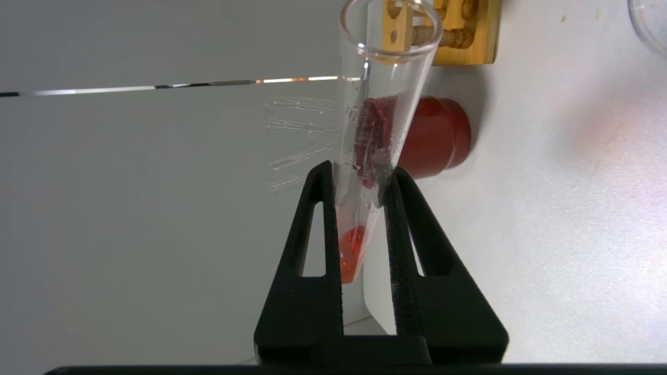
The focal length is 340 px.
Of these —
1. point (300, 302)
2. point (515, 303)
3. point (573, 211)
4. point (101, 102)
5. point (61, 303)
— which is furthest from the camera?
point (61, 303)

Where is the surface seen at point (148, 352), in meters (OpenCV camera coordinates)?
(-0.253, 0.234, 0.464)

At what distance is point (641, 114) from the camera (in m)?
0.190

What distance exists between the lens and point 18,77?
12.93 inches

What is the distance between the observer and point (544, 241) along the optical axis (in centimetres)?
25.6

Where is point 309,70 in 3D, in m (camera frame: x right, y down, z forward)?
(-0.027, -0.150, 0.440)

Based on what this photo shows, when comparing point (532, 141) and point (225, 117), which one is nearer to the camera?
point (532, 141)

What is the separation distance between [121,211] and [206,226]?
0.100 m

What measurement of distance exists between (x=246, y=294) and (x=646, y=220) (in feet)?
1.497

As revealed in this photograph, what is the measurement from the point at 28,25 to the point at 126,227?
0.228 metres

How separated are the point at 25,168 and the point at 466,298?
0.451m

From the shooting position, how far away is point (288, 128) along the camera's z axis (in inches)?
17.77

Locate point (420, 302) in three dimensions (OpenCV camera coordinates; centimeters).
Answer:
(2.0, 2.6, 7.4)

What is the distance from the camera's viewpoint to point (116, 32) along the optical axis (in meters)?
0.347

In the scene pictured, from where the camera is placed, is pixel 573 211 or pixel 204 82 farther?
pixel 204 82

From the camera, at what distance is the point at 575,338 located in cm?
24.7

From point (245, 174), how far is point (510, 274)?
32.5 cm

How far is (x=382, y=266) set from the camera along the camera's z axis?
50.2 cm

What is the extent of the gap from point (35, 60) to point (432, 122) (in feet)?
1.270

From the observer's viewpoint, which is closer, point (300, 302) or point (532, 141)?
point (300, 302)

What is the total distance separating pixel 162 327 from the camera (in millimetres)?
462

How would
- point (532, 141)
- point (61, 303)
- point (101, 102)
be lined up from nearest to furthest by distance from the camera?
point (532, 141)
point (101, 102)
point (61, 303)

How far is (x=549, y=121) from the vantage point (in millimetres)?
238
